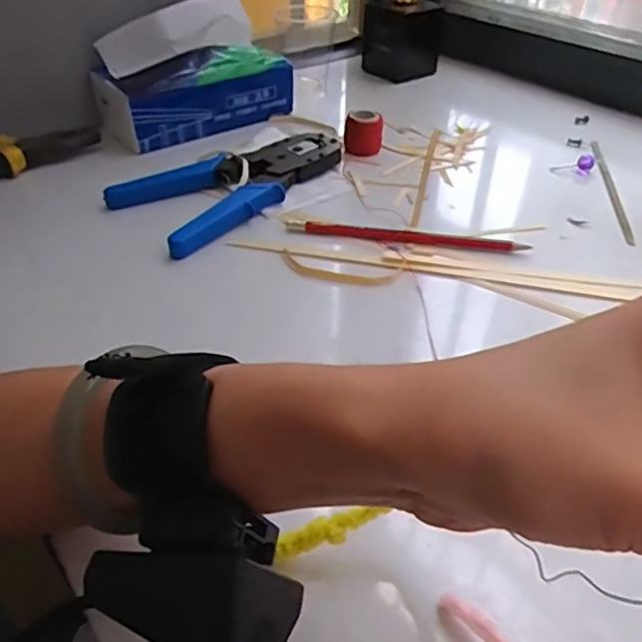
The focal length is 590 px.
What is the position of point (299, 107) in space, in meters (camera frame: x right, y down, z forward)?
(-0.024, -0.244, 0.670)

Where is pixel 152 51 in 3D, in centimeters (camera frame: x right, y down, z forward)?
(-15.4, -24.5, 53.4)

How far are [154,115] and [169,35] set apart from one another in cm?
7.4

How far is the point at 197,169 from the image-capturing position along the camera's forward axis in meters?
0.483

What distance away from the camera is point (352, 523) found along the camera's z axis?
0.230 meters

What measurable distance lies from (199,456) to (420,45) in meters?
0.659

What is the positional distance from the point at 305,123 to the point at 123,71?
7.26 inches

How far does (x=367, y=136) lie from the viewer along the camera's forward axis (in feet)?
1.752

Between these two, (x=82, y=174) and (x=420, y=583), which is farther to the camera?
(x=82, y=174)

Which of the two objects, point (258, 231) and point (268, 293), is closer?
point (268, 293)

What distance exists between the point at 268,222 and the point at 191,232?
0.061m

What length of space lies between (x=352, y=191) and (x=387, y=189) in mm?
29

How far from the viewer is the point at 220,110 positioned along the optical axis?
1.859ft

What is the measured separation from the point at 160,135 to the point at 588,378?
0.495 metres

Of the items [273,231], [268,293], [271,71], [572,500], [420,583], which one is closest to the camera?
[572,500]

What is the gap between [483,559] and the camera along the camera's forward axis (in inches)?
9.66

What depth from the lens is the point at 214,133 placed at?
0.575 metres

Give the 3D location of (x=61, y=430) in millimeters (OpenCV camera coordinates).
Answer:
(-84, 35, 190)

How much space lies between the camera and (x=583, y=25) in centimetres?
65.1

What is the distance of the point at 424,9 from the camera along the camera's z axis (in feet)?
2.219

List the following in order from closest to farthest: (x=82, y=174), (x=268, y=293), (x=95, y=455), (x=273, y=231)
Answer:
(x=95, y=455), (x=268, y=293), (x=273, y=231), (x=82, y=174)

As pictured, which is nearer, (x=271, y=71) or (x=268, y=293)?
(x=268, y=293)

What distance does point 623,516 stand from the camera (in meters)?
0.122
